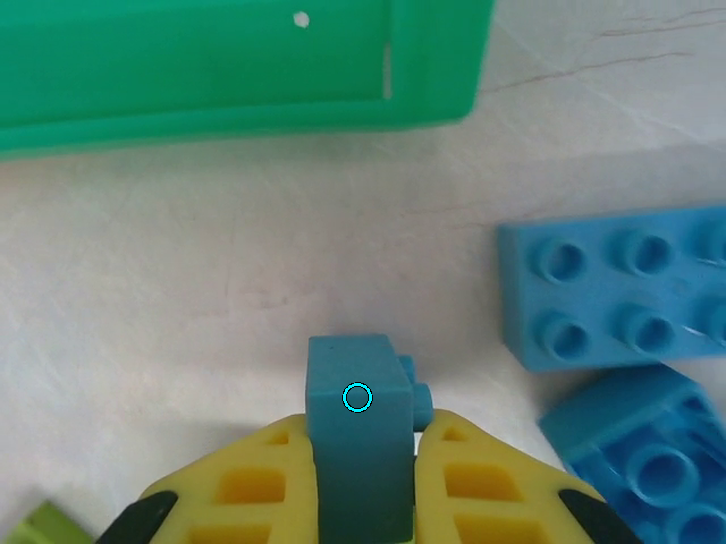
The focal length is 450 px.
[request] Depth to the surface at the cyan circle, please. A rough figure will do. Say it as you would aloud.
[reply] eight centimetres
